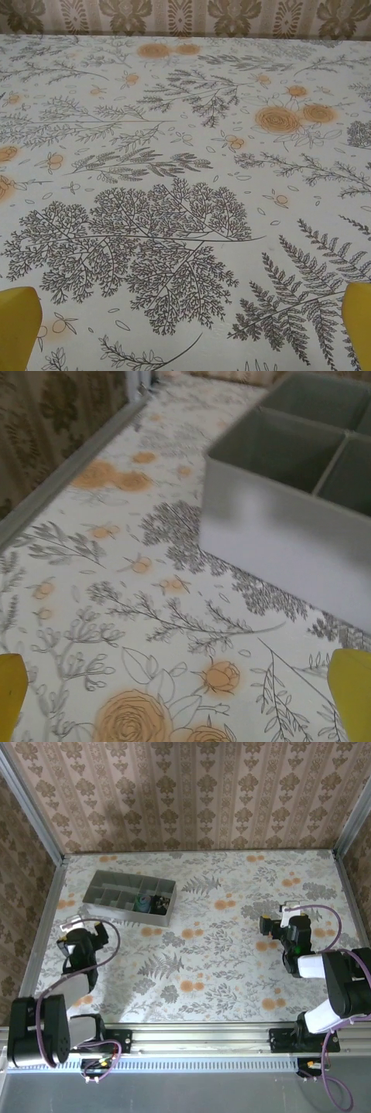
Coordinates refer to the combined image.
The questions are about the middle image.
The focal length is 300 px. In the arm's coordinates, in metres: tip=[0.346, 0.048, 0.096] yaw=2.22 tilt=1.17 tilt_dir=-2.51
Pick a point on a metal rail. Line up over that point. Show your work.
Metal rail: pixel (21, 518)
Where the gripper would land: (173, 726)
Offset right in the picture ≈ -0.131 m
Offset up in the picture ≈ 0.163 m
Picture right, in the arm's axes = (cos(yaw), sin(yaw)) = (cos(2.22), sin(2.22)) = (-0.605, 0.797)
Picture up, in the arm's axes = (-sin(yaw), cos(yaw)) = (-0.797, -0.605)
Move = offset right × picture right + offset up × picture up = -0.131 × (-0.605, 0.797) + 0.163 × (-0.797, -0.605) = (-0.051, -0.203) m
New position = tip + move = (0.346, 0.048) + (-0.051, -0.203) = (0.295, -0.155) m
Distance to move = √((-0.051)² + (-0.203)²) = 0.209 m
Lined up to begin with (within 0.02 m)? 0.209 ≥ 0.02, so no
